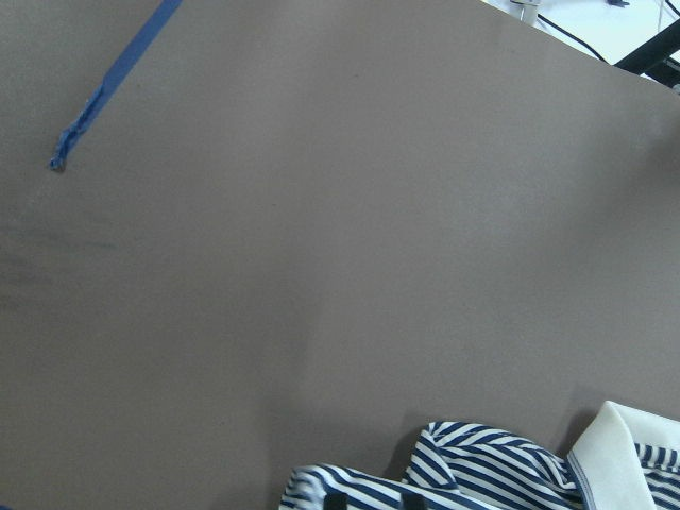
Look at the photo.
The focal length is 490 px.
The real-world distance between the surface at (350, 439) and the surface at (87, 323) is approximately 5.6 in.
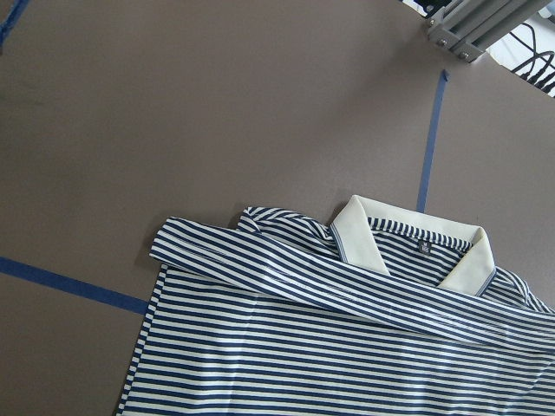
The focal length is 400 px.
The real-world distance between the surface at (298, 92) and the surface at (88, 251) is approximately 9.3 in.
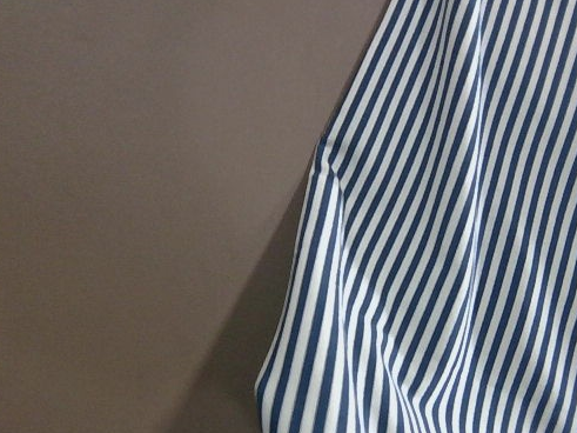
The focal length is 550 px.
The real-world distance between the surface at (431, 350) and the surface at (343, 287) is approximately 1.7 in.
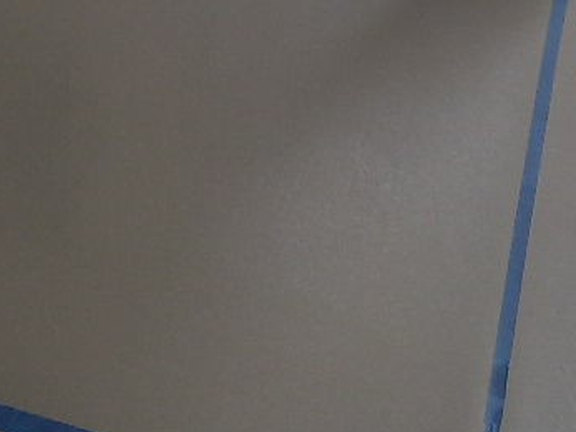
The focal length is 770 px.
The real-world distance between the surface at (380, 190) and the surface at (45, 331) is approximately 6.9 in.
